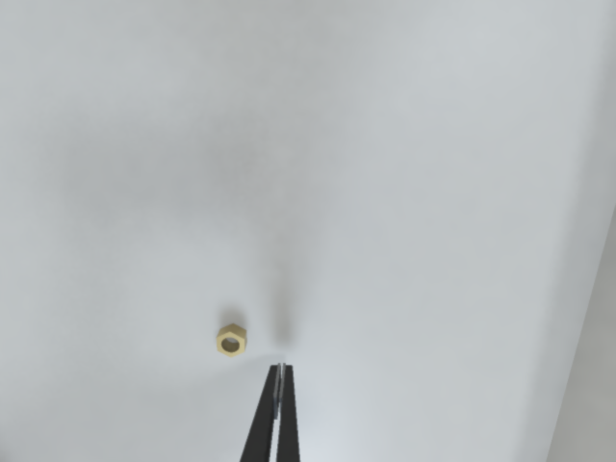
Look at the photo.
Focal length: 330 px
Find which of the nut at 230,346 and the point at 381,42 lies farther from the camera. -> The nut at 230,346.
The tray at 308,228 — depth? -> Approximately 4.1 in.
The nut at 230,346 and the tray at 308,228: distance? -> Approximately 2.1 in.
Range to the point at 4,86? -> Approximately 3.6 in.
